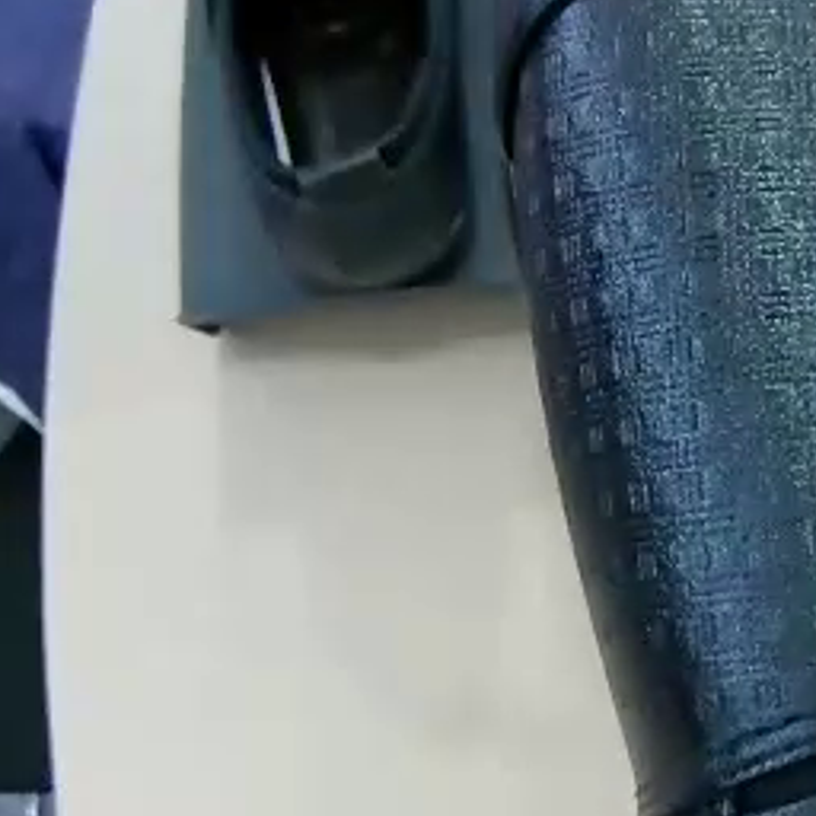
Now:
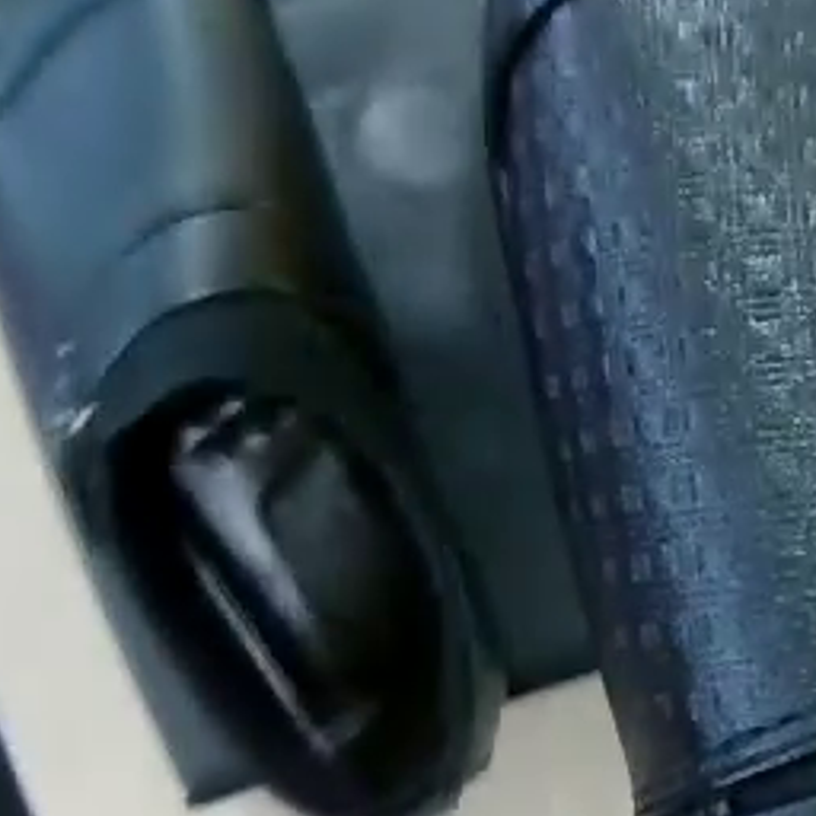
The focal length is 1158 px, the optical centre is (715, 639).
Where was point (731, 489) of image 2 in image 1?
moved
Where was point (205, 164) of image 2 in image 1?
out of view
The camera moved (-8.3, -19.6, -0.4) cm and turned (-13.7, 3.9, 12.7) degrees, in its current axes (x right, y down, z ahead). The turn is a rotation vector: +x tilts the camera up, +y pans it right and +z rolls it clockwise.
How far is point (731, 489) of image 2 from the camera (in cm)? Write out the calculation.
In image 1: it moved, so can't triangulate
Depth by eye ≈ 9.1 cm
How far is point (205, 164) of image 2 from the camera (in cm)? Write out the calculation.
In image 1: out of view, so can't triangulate
Depth by eye ≈ 21.2 cm
